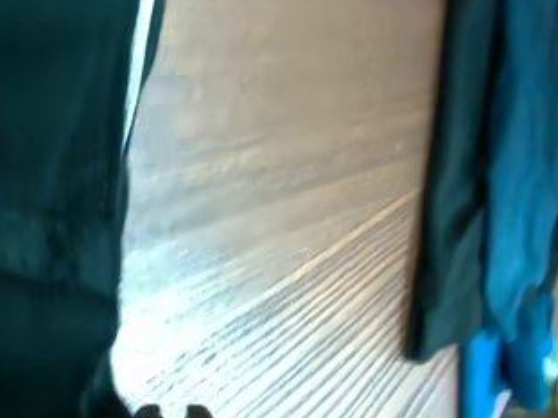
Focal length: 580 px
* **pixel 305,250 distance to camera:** 22 centimeters
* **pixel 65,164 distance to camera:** 12 centimeters
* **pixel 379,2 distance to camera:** 25 centimeters
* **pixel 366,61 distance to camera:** 25 centimeters
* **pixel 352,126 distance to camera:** 24 centimeters
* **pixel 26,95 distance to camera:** 11 centimeters
